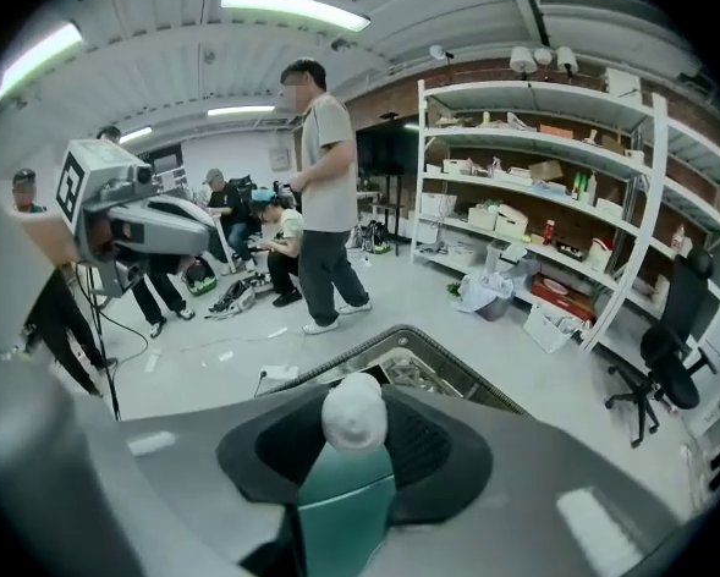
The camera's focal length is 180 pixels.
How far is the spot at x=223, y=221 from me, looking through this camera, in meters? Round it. 1.84 m
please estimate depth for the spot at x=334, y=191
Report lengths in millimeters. 767 mm
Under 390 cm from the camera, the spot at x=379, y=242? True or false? True
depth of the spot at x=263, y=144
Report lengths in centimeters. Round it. 374 cm
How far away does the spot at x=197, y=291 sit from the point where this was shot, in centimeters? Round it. 159 cm
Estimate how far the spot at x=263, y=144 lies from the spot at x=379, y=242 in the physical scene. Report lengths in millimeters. 4356 mm
